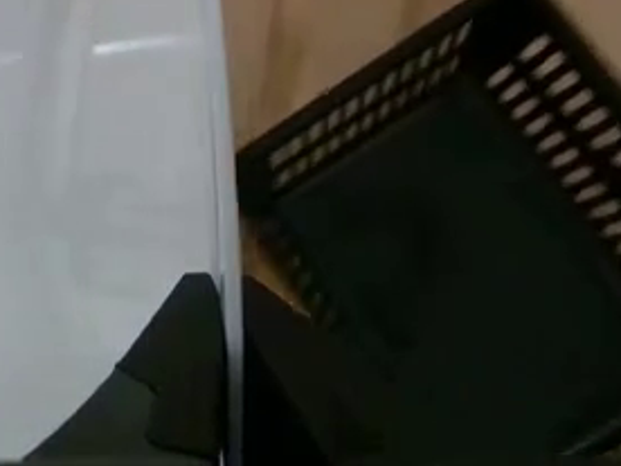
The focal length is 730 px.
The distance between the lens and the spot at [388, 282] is 27.7cm.
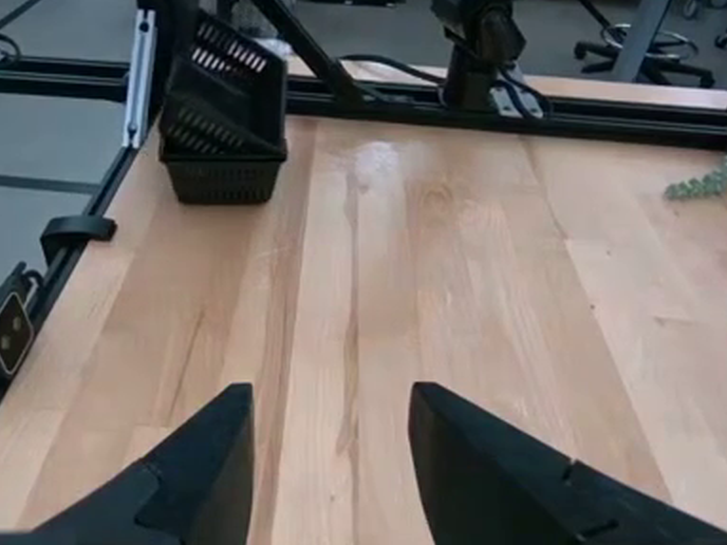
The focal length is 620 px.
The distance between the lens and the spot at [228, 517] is 7.4cm.
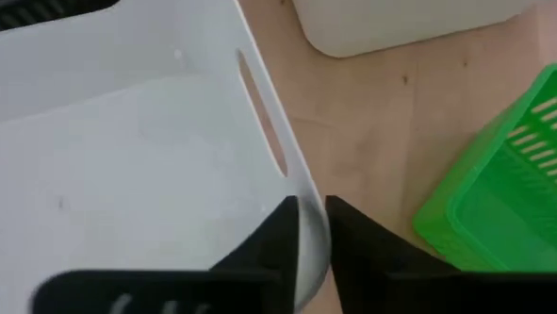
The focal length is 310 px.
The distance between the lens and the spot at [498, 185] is 19.0cm.
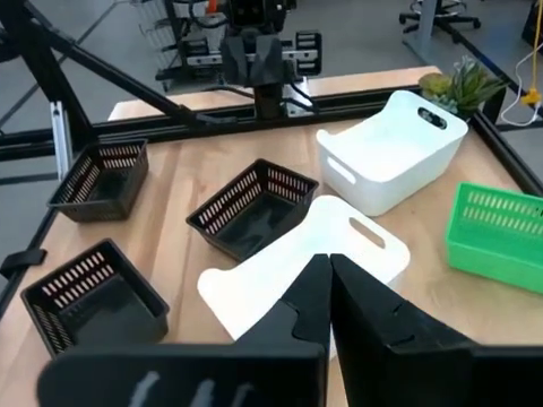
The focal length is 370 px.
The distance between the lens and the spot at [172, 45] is 270.2cm.
